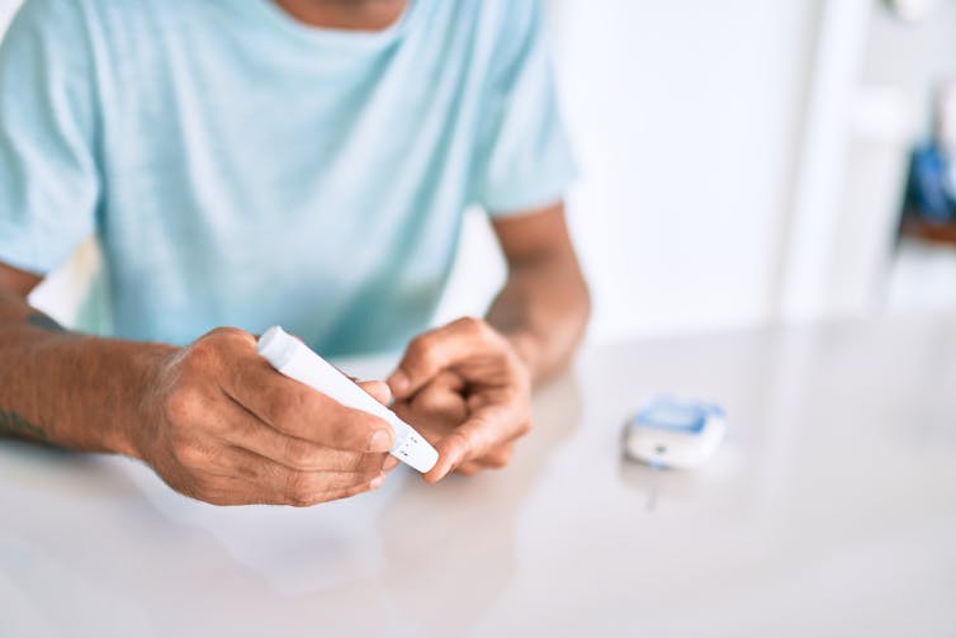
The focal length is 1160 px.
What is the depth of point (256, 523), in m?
0.569
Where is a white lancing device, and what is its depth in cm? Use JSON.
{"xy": [342, 392], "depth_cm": 50.9}
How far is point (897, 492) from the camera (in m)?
0.634
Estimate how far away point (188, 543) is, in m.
0.549
